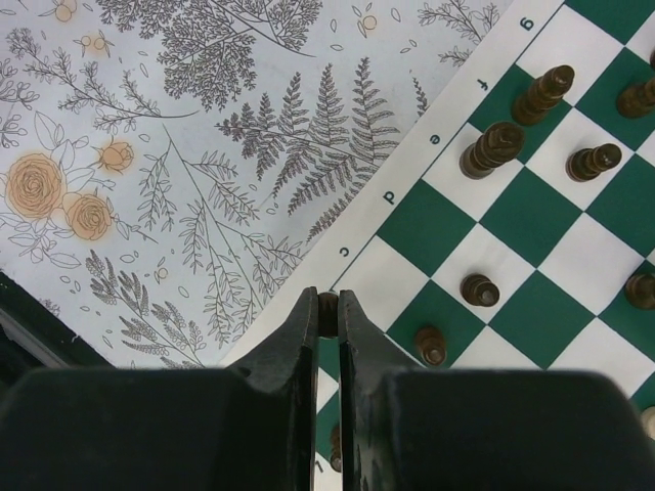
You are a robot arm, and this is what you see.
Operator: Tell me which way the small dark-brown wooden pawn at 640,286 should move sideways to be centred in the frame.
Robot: Left.
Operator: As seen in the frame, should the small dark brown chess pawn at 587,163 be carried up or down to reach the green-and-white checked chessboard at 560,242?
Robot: Down.
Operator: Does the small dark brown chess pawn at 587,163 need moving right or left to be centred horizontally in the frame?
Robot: Left.
